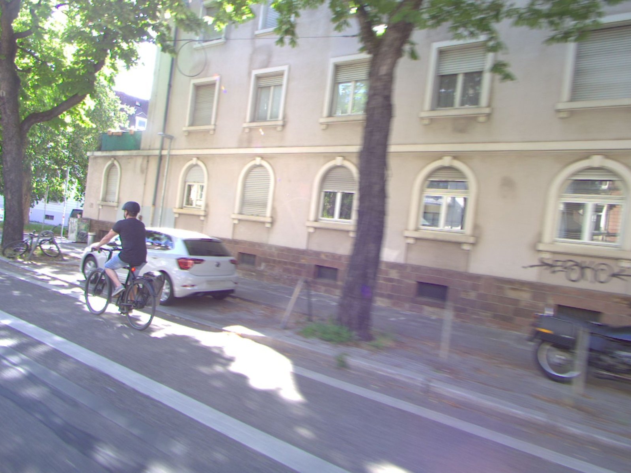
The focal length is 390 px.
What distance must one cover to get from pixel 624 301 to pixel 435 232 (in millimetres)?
4058

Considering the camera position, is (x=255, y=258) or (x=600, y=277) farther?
(x=255, y=258)

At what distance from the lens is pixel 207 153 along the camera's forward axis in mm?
14153

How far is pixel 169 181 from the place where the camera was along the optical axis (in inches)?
600

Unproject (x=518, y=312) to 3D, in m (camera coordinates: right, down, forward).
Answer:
(4.51, 1.63, 8.60)

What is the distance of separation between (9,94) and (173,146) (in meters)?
5.04

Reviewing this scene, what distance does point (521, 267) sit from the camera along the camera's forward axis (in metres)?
8.74

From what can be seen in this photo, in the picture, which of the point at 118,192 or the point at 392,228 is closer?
the point at 392,228

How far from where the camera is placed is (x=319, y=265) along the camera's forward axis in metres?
11.4

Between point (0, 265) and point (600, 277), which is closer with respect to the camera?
point (600, 277)

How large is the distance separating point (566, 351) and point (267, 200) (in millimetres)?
9353

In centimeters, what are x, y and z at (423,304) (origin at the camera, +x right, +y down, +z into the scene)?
(270, 164, 969)

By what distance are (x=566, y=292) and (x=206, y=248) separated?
24.9ft

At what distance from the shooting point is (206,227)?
14.0 metres

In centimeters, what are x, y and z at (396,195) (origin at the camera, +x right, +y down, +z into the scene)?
(215, -105, 1035)

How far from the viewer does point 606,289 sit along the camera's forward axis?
7.92 metres

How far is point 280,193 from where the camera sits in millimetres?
12346

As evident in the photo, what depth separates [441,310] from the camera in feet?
31.0

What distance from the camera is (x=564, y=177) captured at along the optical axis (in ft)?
27.5

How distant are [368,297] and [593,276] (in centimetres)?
541

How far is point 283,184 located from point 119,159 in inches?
358

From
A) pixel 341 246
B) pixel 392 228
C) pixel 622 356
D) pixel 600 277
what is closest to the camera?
pixel 622 356

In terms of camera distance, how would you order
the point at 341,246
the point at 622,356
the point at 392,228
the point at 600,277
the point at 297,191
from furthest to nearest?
the point at 297,191, the point at 341,246, the point at 392,228, the point at 600,277, the point at 622,356
